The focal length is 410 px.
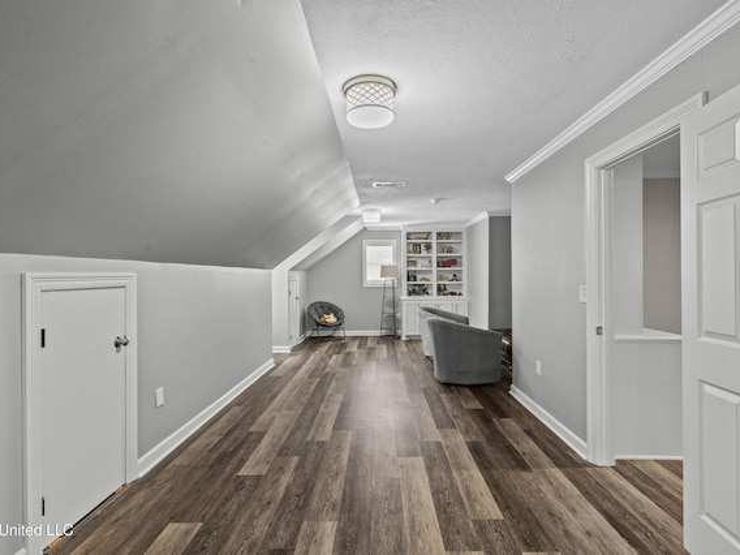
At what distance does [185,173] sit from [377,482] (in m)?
2.00

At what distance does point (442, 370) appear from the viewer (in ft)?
15.1

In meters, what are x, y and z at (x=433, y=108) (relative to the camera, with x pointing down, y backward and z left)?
(-1.01, -2.46, -0.38)

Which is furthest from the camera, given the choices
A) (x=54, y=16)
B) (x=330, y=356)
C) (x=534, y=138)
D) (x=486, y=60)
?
(x=330, y=356)

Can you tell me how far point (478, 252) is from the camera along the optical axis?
712 cm

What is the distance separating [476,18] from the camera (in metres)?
1.59

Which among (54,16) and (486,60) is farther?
(486,60)

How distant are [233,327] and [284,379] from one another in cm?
106

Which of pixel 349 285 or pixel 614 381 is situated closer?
pixel 614 381

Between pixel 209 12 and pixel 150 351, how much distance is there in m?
2.07

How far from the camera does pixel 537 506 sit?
2.15 metres

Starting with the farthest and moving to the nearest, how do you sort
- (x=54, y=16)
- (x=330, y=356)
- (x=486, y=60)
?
1. (x=330, y=356)
2. (x=486, y=60)
3. (x=54, y=16)

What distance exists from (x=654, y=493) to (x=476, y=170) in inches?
111

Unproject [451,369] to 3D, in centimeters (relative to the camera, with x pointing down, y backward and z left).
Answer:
(102, -456, -91)

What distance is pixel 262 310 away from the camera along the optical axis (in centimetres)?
528

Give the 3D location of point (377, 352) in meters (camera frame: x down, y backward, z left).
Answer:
(1.21, -6.66, -0.12)

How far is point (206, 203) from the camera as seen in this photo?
8.32 ft

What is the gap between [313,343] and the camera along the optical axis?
299 inches

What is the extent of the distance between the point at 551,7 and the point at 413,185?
3.00m

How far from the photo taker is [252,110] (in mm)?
2075

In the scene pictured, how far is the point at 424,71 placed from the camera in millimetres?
2003

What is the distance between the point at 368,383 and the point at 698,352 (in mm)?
3445
